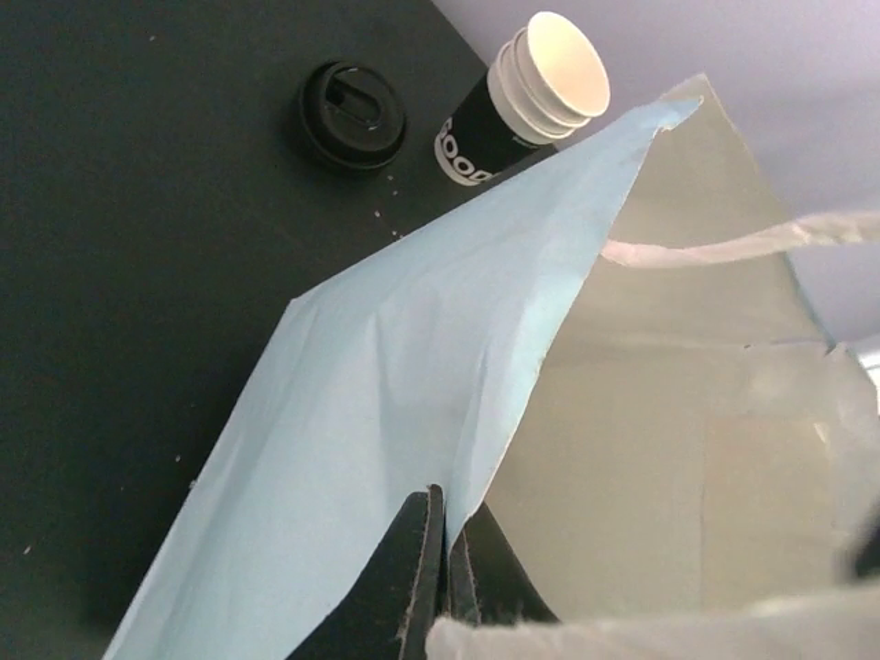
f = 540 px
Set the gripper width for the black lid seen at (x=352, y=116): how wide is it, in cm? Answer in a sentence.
The black lid seen at (x=352, y=116) is approximately 8.0 cm in width.
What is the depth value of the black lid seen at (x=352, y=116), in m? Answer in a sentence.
The camera is separated from the black lid seen at (x=352, y=116) by 0.405 m.
